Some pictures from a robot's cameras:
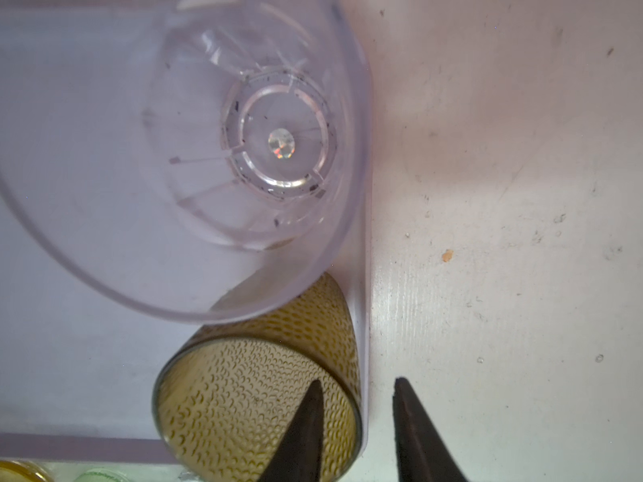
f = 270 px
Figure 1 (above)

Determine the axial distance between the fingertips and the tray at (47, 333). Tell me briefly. 7.3 centimetres more.
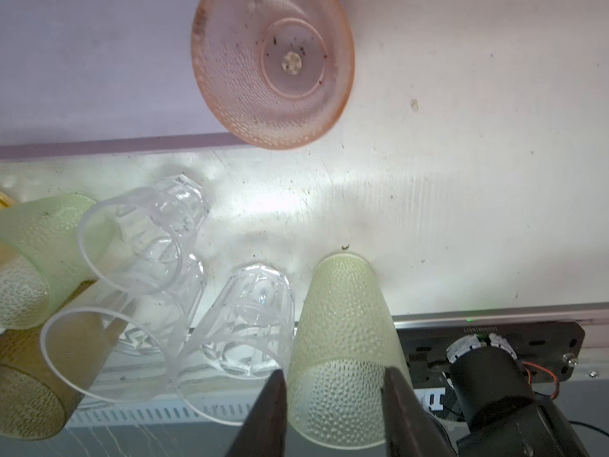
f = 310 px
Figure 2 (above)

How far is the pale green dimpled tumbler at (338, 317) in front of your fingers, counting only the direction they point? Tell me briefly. Roughly 8.5 centimetres.
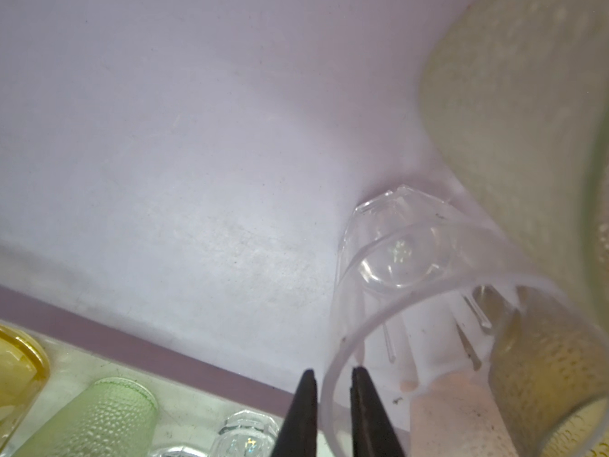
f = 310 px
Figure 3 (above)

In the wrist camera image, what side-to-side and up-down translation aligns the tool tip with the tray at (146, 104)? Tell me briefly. 8.6 centimetres left and 6.6 centimetres up in the gripper's frame.
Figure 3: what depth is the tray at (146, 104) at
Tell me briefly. 13.8 centimetres from the camera.
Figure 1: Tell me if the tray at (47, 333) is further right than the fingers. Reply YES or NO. NO
